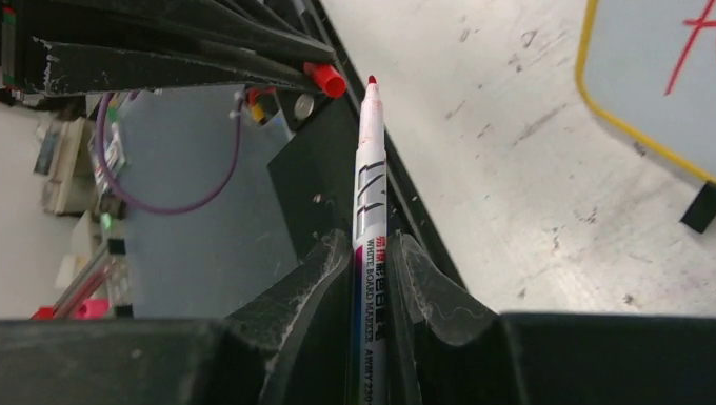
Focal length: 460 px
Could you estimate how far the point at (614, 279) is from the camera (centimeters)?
29 centimeters

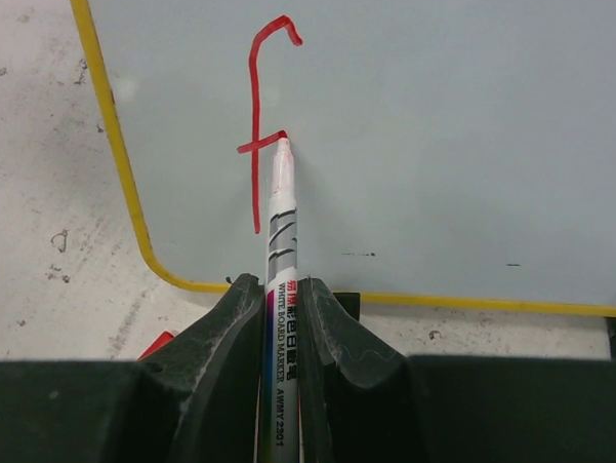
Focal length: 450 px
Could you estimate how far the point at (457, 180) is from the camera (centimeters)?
18 centimeters

